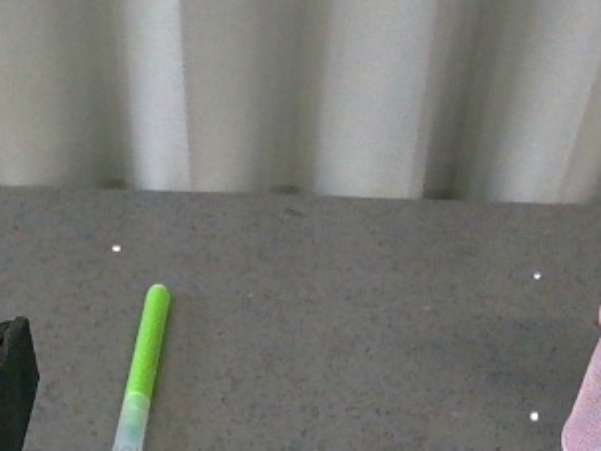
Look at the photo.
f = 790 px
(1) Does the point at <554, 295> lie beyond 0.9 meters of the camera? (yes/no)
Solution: No.
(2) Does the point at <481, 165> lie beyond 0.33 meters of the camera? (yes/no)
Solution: Yes.
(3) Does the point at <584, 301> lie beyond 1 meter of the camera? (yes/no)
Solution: No.
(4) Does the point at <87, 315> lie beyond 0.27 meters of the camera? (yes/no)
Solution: Yes.
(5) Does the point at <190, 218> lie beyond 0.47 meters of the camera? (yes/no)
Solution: Yes.
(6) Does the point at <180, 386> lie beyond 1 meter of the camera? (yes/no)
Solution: No.
